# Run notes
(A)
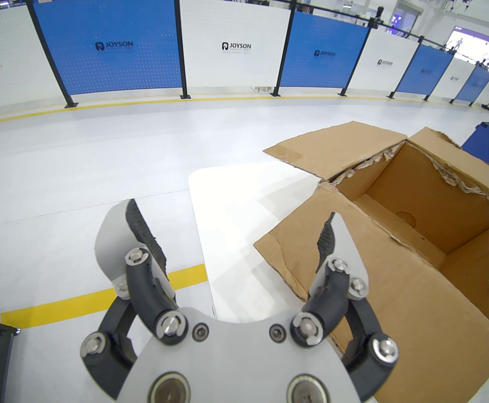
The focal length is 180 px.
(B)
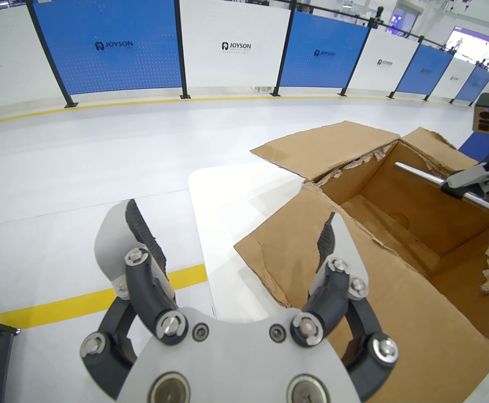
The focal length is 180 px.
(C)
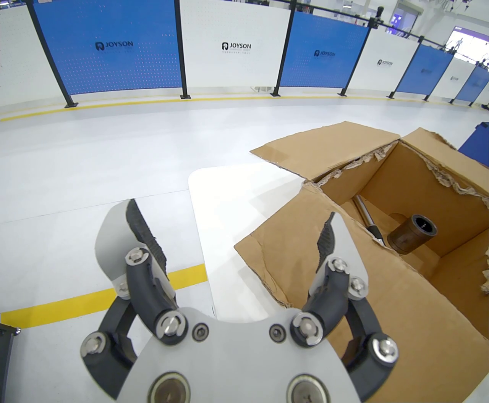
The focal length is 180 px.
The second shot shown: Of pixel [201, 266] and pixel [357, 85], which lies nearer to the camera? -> pixel [201, 266]
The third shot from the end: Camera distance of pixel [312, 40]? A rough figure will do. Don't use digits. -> two hundred fifty-five centimetres
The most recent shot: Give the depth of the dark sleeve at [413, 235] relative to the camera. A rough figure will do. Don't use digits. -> thirty-two centimetres
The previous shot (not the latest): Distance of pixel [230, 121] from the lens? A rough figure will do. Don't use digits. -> two hundred eleven centimetres
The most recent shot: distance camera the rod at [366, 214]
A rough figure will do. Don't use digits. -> thirty-nine centimetres
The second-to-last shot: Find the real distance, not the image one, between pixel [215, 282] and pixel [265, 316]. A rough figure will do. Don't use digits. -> nine centimetres
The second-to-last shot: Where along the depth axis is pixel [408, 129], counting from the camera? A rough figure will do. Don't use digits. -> two hundred sixty-four centimetres
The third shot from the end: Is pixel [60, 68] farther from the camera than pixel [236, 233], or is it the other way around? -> pixel [60, 68]
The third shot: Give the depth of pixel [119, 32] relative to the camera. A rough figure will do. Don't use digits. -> one hundred seventy-three centimetres
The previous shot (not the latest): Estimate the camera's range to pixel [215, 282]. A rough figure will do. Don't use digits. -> twenty-eight centimetres
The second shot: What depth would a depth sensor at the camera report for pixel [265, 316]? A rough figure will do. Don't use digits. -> twenty-six centimetres
